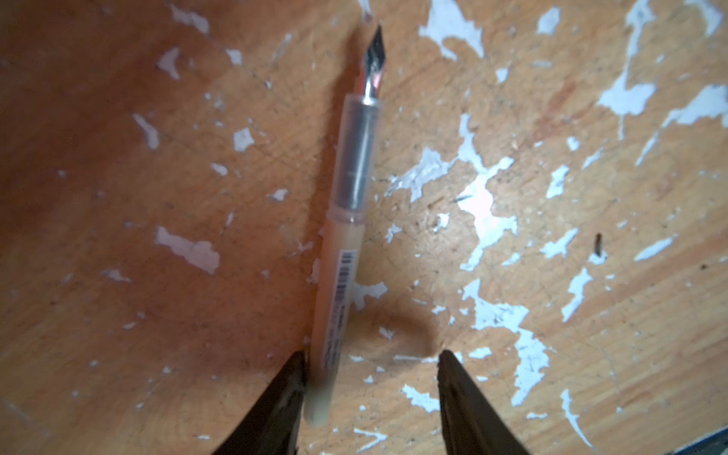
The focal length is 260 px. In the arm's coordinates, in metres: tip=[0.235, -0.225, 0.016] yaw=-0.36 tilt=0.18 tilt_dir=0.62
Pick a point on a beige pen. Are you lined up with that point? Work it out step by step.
Beige pen: pixel (342, 252)
Spot straight below the gripper: (366, 352)
Offset right in the image ≈ -0.008 m
Offset up in the image ≈ 0.044 m
Image right, in the arm's axes = (cos(yaw), sin(yaw)) = (cos(-0.36), sin(-0.36)) = (0.936, -0.352)
Image up, in the arm's axes = (-sin(yaw), cos(yaw)) = (0.352, 0.936)
Move = offset right * image right + offset up * image up = -0.008 * (0.936, -0.352) + 0.044 * (0.352, 0.936) = (0.008, 0.044) m
Goal = tip + move = (0.235, -0.225) + (0.008, 0.044) = (0.243, -0.181) m
Distance to move = sqrt(0.008^2 + 0.044^2) = 0.045 m
Lined up (within 0.02 m)? 0.045 >= 0.02, so no
